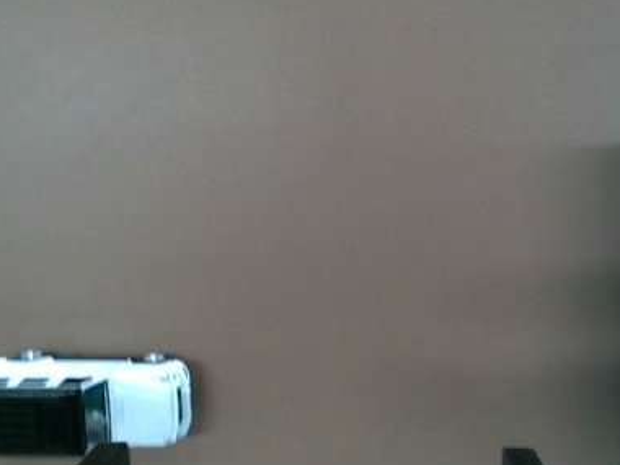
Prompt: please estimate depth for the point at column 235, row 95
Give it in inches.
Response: 15.2 inches.

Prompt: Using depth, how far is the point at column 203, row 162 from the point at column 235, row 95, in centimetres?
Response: 4.5 centimetres.

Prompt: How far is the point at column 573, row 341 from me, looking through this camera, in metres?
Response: 0.377 metres.

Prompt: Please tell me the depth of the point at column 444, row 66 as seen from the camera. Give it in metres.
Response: 0.369 metres.

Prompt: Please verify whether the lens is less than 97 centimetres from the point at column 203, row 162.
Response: Yes.

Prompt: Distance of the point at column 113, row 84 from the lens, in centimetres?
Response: 39.4 centimetres.

